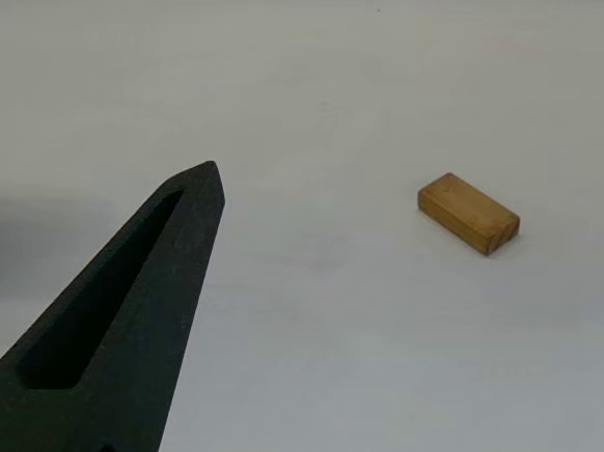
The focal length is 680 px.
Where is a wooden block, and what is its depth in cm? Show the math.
Location: (463, 210)
Edges: (428, 186), (508, 240)
Apparent span = sqrt((508 - 428)^2 + (240 - 186)^2) = 97 px
Actual span: about 5.9 cm
Depth = focal length * actual span / apparent span = 680 * 5.9 / 97 = 41.4 cm
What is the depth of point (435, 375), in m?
0.34
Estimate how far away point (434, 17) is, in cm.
62.2
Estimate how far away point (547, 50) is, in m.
0.58
